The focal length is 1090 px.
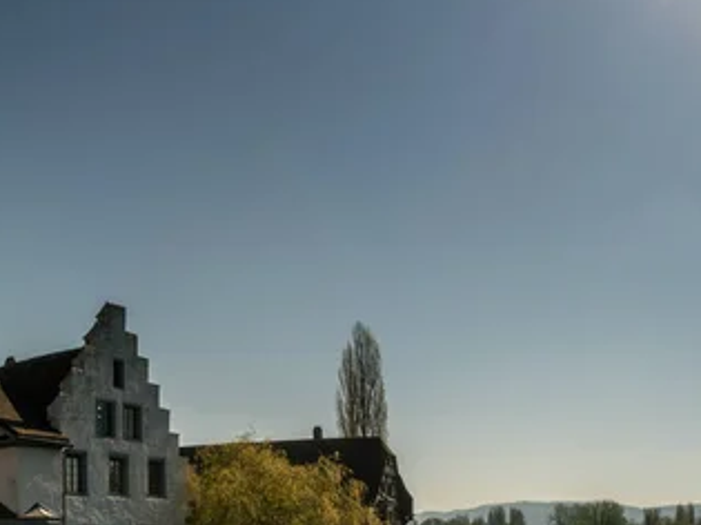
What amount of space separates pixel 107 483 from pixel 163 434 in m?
3.55

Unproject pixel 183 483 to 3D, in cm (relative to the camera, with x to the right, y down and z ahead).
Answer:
(-697, 924, 4513)

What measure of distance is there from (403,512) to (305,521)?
28242 millimetres

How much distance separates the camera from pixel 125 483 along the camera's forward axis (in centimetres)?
4213

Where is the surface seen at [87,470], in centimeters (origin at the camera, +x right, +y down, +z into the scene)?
(-982, 779, 4022)

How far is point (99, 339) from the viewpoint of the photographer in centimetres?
4162

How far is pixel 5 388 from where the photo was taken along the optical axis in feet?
140

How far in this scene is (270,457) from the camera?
4514 cm

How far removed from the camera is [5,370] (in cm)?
4452

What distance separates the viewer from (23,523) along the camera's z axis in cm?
3698

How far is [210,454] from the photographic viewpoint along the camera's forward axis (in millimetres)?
46830

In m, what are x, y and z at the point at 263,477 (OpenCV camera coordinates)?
(-3.54, 8.70, 44.07)

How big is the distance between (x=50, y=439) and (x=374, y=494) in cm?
2911

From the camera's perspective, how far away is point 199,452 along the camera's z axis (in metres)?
47.5

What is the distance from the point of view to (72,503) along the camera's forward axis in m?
39.2

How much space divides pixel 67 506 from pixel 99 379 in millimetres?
4946
